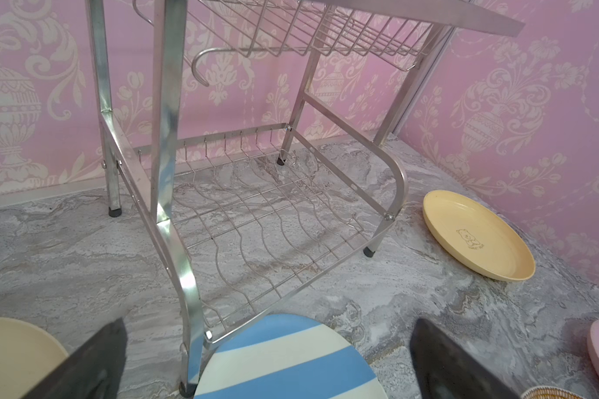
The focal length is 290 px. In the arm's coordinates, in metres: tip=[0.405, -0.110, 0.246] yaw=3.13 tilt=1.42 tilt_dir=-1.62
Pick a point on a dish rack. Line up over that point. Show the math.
Dish rack: at (272, 215)
Going straight down, the gripper lands: below the picture
Offset right in the picture ≈ 0.071 m
Offset up in the picture ≈ 0.302 m
Picture right, in the arm's axes = (cos(yaw), sin(yaw)) = (cos(3.13), sin(3.13)) = (-1.000, 0.012)
Picture up, in the arm's axes = (-sin(yaw), cos(yaw)) = (-0.012, -1.000)
Move = offset right · picture right + offset up · picture up = 0.071 · (-1.000, 0.012) + 0.302 · (-0.012, -1.000) = (-0.075, -0.301) m
Goal = tip + move = (0.405, -0.110) + (-0.075, -0.301) = (0.330, -0.411) m
Distance to move = √((-0.075)² + (-0.301)²) = 0.310 m
Already lined up (within 0.02 m)? 0.310 ≥ 0.02, so no
